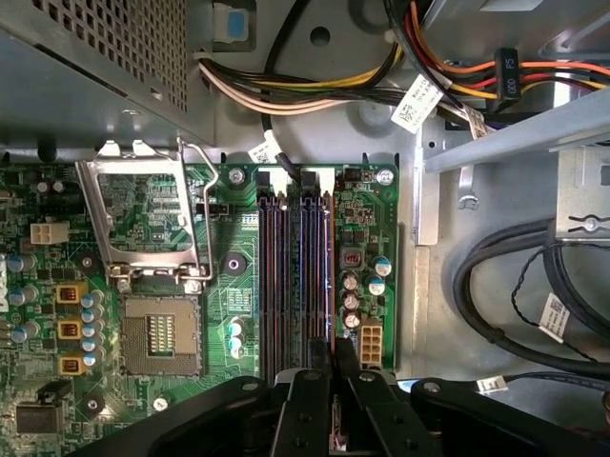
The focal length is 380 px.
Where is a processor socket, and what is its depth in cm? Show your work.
Location: (163, 333)
Opposite edges: (123, 336), (199, 336)
Apparent size = 199 - 123 = 76 px
Real size ≈ 3.9 cm
Distance = focal length × real size / apparent size = 380 × 3.9 / 76 = 19.5 cm
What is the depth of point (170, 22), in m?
0.13
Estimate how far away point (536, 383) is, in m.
0.20
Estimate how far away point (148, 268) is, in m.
0.18
